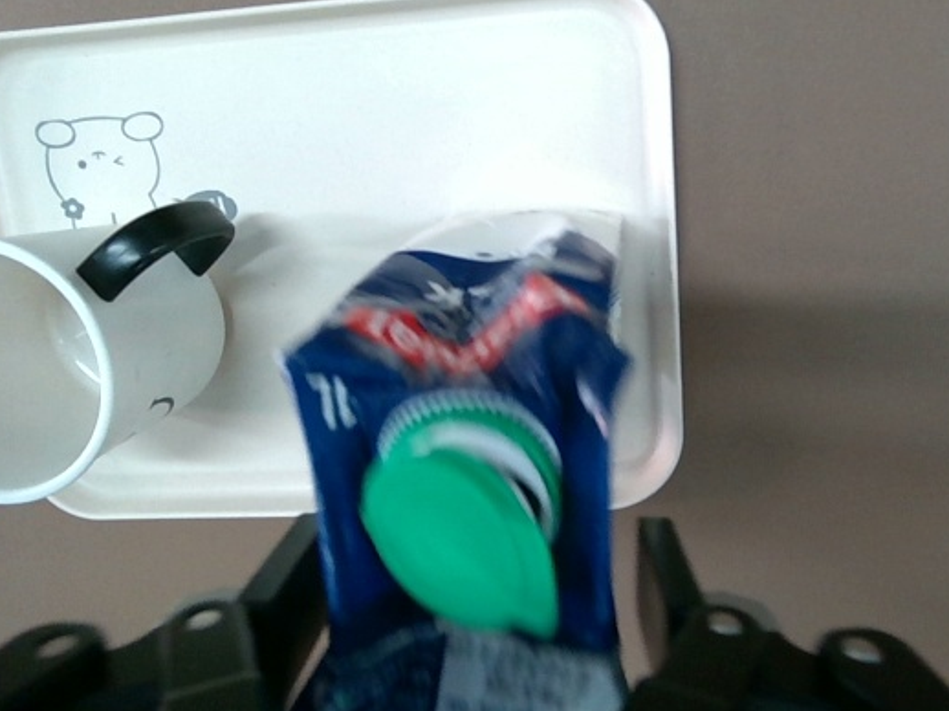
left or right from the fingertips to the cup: left
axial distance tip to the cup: 148mm
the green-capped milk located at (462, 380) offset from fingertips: left: 1mm; up: 53mm; back: 51mm
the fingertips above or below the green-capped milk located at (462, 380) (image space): below
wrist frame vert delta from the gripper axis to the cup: up: 8mm
